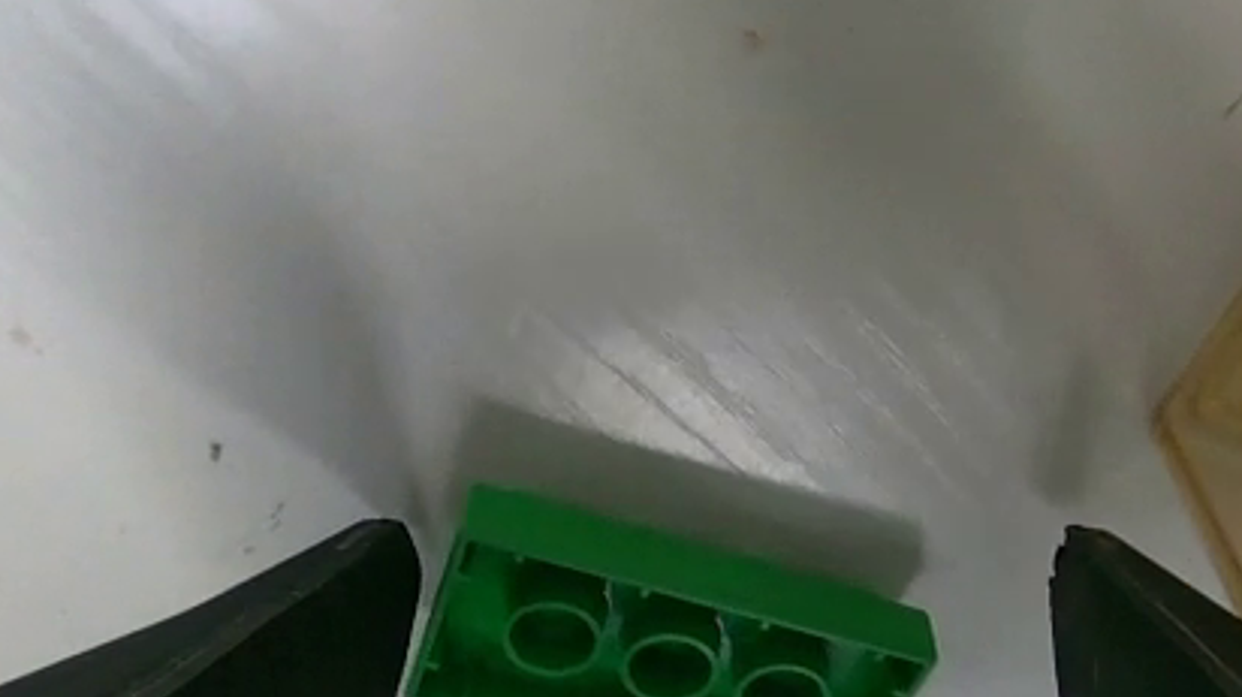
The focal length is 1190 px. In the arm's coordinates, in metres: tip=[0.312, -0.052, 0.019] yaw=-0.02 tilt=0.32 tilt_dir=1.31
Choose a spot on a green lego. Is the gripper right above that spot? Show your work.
Green lego: pixel (586, 626)
Spot straight below the gripper: (707, 542)
Error right in the image ≈ -0.017 m
Error up in the image ≈ -0.013 m
Image right, in the arm's axes = (cos(yaw), sin(yaw)) = (cos(-0.02), sin(-0.02)) = (1.000, -0.020)
Image up, in the arm's axes = (-sin(yaw), cos(yaw)) = (0.020, 1.000)
Move = error right * image right + error up * image up = -0.017 * (1.000, -0.020) + (-0.013) * (0.020, 1.000) = (-0.017, -0.013) m
Goal = tip + move = (0.312, -0.052) + (-0.017, -0.013) = (0.295, -0.065) m
Distance to move = sqrt((-0.017)^2 + (-0.013)^2) = 0.021 m
Lined up (within 0.02 m)? 0.021 >= 0.02, so no
